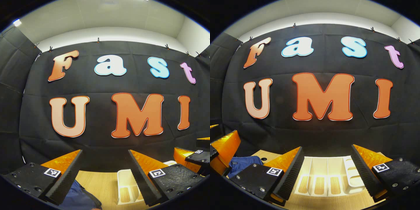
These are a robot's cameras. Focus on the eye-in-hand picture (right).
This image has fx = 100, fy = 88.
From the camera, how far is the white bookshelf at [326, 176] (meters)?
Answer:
0.395 m
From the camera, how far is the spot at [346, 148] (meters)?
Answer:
0.558 m
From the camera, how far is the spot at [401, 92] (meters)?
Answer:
0.445 m
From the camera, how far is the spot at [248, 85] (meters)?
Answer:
0.550 m
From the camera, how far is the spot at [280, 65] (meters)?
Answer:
0.527 m
